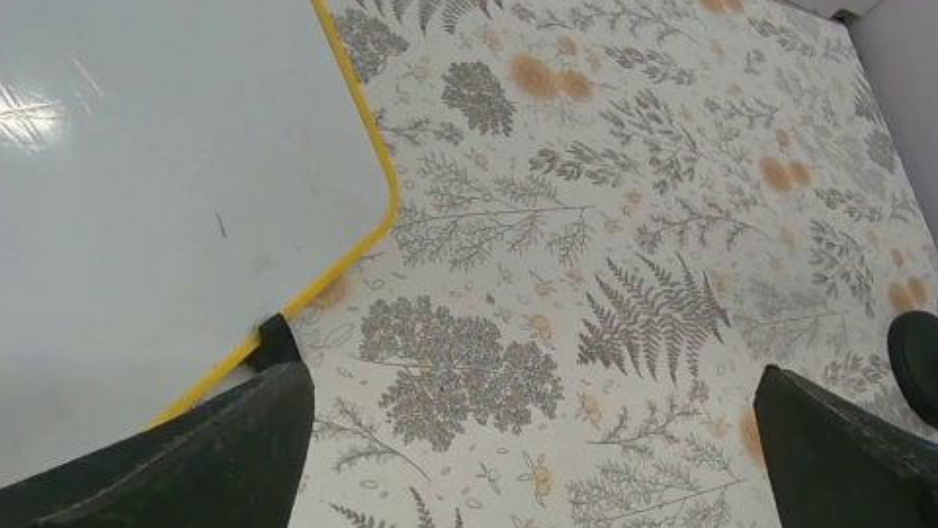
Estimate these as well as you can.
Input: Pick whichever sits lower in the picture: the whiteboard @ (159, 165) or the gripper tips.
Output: the gripper tips
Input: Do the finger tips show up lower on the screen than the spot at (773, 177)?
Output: yes
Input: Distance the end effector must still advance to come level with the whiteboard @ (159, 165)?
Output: 15.4 cm
